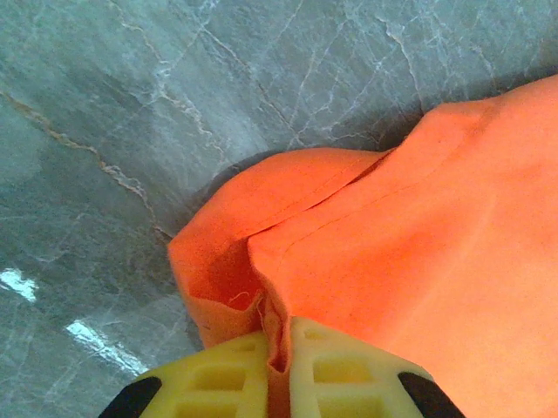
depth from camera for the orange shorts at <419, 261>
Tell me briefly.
Somewhere near 137 mm.

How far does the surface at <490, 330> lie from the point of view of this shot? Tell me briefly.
The depth is 183 mm.

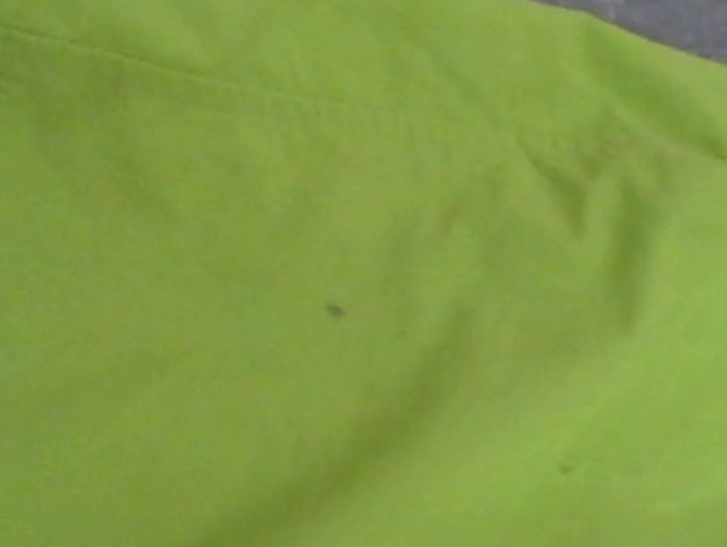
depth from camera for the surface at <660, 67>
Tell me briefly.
Somewhere near 289 mm.

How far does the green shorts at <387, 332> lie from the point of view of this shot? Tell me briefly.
The depth is 234 mm.

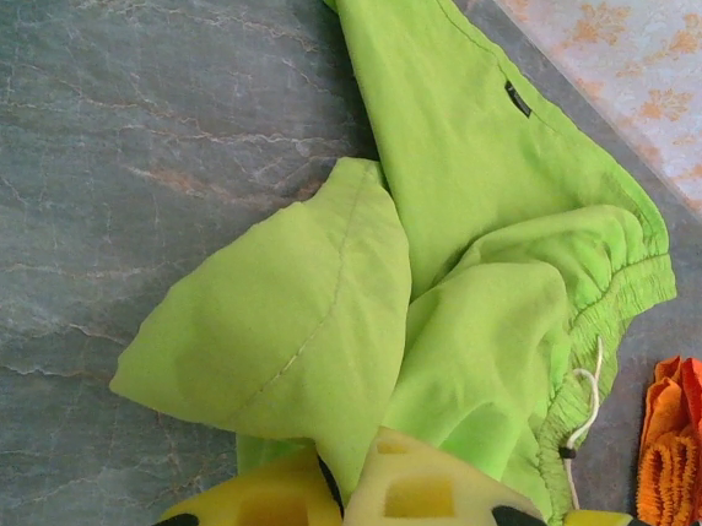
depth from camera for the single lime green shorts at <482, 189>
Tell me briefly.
Somewhere near 365 mm.

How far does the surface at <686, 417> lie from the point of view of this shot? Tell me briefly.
The depth is 488 mm.

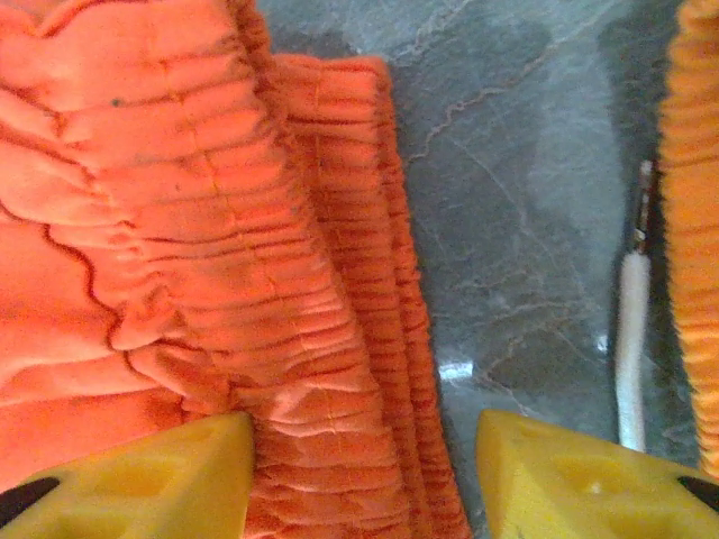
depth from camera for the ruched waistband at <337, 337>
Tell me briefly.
Somewhere near 80 mm.

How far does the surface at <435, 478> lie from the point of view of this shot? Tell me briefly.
The depth is 105 mm.

